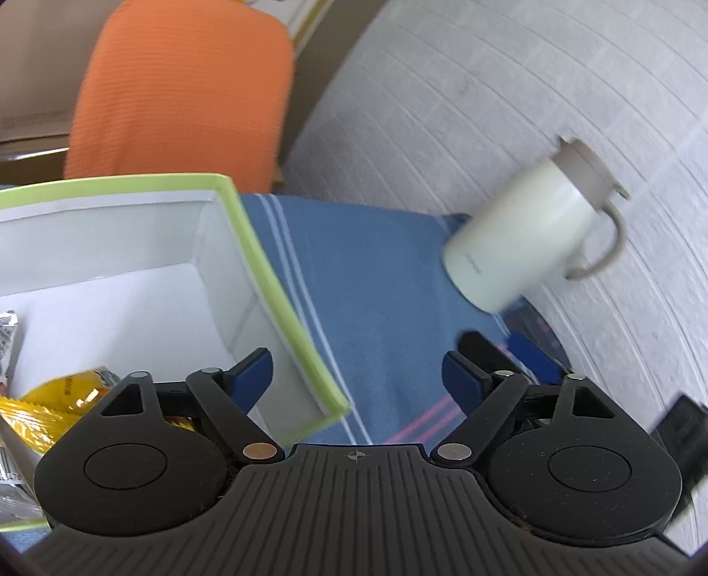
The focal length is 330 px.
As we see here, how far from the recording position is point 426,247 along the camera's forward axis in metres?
0.455

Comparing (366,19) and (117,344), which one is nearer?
(117,344)

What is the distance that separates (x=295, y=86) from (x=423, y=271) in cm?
73.5

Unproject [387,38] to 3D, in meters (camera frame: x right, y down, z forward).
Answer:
(0.067, -0.606, 0.671)

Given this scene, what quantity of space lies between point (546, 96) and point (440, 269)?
35.7 centimetres

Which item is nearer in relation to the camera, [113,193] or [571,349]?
[113,193]

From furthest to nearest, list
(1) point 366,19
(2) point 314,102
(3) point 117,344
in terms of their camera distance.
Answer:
1. (2) point 314,102
2. (1) point 366,19
3. (3) point 117,344

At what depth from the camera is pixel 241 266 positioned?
0.186 meters

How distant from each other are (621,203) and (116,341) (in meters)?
0.592

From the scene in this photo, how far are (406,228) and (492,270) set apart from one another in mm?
134

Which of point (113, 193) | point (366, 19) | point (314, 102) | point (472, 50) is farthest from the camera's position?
point (314, 102)

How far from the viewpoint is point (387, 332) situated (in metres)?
0.313

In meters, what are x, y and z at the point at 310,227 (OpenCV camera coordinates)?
(-0.053, -0.054, 0.345)

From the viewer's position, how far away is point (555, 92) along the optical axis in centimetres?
41.4

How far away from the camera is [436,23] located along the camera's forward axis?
0.563m

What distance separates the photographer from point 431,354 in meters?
0.326

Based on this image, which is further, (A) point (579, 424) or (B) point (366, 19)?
(B) point (366, 19)

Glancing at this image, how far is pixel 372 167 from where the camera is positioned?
73.8 cm

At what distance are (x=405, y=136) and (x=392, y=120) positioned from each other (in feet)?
0.202

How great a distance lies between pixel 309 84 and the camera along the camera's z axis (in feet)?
2.730

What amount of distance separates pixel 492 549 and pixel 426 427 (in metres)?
0.250

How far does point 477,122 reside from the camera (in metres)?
0.533

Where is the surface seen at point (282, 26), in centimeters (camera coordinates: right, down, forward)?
(-13.3, -43.1, 43.1)
